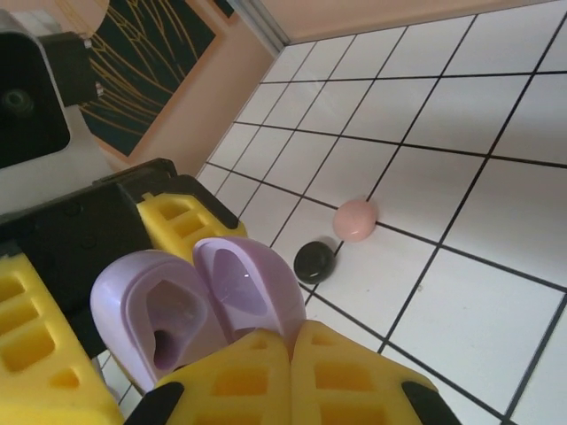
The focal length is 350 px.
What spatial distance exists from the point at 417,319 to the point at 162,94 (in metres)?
0.617

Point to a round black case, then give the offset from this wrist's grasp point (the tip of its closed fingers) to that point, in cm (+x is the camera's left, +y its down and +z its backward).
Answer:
(314, 261), offset (-3.2, 1.5, -28.8)

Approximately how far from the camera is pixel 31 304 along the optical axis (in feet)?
0.311

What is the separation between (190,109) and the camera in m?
0.724

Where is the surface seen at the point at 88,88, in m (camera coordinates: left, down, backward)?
(0.073, -0.048, -0.129)

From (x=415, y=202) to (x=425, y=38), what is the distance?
10.22 inches

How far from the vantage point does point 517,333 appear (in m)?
0.253

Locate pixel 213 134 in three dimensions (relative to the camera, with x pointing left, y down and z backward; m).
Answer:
(0.153, -0.180, -0.765)

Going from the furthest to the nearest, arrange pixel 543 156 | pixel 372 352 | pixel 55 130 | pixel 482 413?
pixel 543 156, pixel 482 413, pixel 55 130, pixel 372 352

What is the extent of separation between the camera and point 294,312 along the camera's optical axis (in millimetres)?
83

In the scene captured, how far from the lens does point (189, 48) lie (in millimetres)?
690

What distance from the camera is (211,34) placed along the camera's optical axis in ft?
2.324

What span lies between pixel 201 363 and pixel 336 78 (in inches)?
22.08

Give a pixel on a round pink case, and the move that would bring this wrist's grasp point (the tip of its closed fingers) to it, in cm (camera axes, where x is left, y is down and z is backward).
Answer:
(355,220), offset (-7.5, -3.0, -28.0)

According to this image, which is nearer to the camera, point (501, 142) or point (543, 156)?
point (543, 156)

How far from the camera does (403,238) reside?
1.143 feet

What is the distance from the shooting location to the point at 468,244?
1.002 feet

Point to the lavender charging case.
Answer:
[168,310]

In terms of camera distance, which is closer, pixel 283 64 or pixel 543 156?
pixel 543 156

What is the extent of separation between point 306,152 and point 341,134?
5.7cm
